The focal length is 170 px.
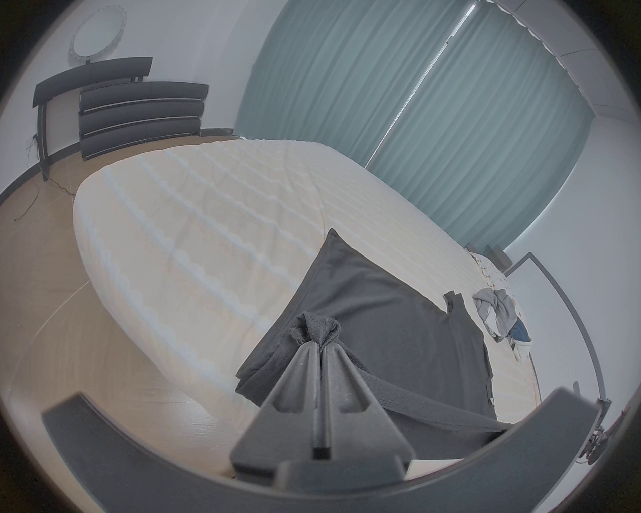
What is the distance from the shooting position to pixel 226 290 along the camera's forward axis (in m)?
0.19

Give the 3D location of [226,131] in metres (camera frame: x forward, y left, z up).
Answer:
(1.938, 1.323, 1.770)

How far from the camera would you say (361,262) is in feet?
1.09

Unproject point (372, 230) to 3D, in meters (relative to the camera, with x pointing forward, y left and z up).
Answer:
(0.479, -0.149, 0.075)

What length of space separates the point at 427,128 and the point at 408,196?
65.1 centimetres

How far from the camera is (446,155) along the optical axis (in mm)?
1156

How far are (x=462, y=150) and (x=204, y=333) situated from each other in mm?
1901

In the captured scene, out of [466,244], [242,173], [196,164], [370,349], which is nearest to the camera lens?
[370,349]

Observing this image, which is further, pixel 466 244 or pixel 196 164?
pixel 466 244

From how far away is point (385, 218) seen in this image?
1.965 feet

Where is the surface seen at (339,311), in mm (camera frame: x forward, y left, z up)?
(234, -27, -76)

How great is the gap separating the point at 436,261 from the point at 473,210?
1320 millimetres

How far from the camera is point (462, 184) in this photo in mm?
1216

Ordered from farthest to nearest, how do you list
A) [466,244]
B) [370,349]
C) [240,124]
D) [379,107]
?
[240,124] → [466,244] → [379,107] → [370,349]

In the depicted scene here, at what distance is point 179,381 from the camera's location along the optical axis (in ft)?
0.39

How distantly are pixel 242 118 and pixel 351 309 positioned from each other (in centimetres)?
272.1

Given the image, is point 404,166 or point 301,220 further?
point 404,166

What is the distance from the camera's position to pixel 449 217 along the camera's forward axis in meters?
1.42

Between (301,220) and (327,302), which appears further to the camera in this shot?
(301,220)

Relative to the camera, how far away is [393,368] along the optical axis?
21.4 cm

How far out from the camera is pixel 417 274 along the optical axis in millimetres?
436

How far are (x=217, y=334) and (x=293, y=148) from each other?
0.79 metres

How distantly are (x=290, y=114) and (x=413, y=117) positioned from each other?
49.83 inches
